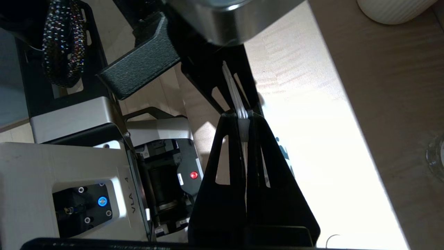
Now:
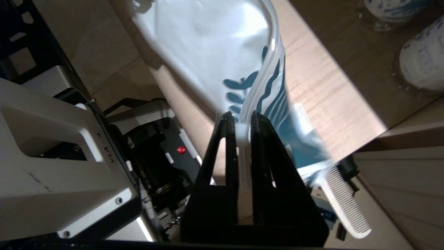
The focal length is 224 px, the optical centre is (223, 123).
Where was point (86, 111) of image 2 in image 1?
[119, 151]
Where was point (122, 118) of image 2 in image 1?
[145, 128]
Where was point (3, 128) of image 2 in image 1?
[51, 217]
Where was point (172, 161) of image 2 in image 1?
[182, 183]
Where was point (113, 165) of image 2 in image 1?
[133, 215]
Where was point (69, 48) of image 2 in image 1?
[109, 35]
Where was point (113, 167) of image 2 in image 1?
[133, 218]
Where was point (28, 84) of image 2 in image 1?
[71, 108]
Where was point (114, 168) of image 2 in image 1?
[134, 220]
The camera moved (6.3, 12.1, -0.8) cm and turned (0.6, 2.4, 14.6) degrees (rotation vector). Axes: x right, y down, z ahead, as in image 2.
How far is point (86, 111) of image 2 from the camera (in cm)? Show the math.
Match in image 1: (119, 151)
Lens distortion: small
With the camera's turn undone = (119, 151) rotated by (-0.6, -2.4, -14.6) degrees = (118, 181)
Parallax in y = 181 - 111 = 70 px
Pixels from centre = 181 - 123 = 58 px
Depth = (focal length * move down - pixels from centre * move ahead) / parallax = (224 * 12.1 - 58 * (-0.8)) / 70 = (2710.4 - (-46.4)) / 70 = 2756.8 / 70 = 39.4 cm
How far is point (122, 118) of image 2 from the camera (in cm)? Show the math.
Match in image 1: (145, 128)
Lens distortion: small
With the camera's turn undone = (145, 128) rotated by (-0.6, -2.4, -14.6) degrees = (139, 151)
Parallax in y = 151 - 118 = 33 px
Pixels from centre = 151 - 123 = 28 px
Depth = (focal length * move down - pixels from centre * move ahead) / parallax = (224 * 12.1 - 28 * (-0.8)) / 33 = (2710.4 - (-22.4)) / 33 = 2732.8 / 33 = 82.8 cm
